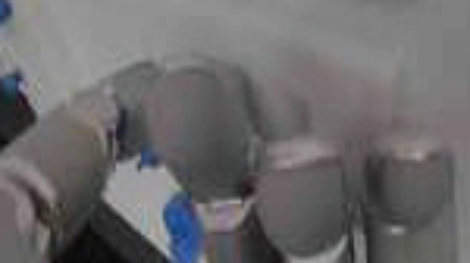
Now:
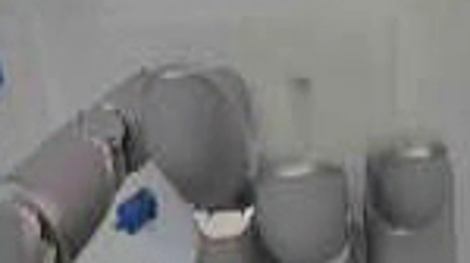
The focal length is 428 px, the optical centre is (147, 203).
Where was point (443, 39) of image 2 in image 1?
[462, 97]
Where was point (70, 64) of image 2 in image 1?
[76, 6]
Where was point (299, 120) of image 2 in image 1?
[305, 126]
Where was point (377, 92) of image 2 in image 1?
[385, 127]
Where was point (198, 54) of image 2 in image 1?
[201, 39]
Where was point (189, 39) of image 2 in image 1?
[190, 21]
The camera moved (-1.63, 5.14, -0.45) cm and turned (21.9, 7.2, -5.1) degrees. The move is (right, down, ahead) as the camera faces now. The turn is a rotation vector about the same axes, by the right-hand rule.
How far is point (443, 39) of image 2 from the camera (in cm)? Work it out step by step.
In image 1: (462, 97)
Lens distortion: too large to triangulate
Depth by eye ≈ 8.9 cm
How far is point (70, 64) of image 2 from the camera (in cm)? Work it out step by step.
In image 1: (76, 6)
Lens distortion: too large to triangulate
Depth by eye ≈ 19.9 cm
